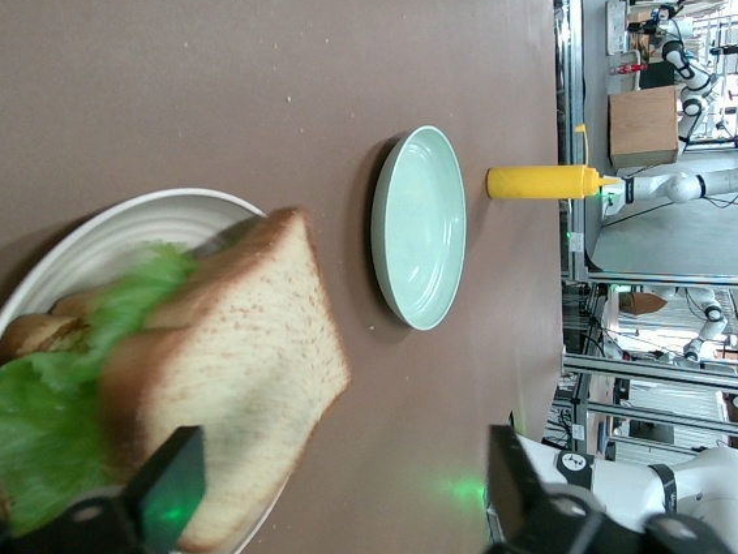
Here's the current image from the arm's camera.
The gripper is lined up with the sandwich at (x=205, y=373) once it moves 5.7 cm to the left and 1.1 cm up.
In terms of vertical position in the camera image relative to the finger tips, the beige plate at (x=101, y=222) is further up.
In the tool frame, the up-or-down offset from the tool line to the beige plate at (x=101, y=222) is 6.8 cm up.
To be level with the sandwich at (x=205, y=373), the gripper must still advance 3.0 cm.
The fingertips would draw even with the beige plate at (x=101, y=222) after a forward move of 5.1 cm.
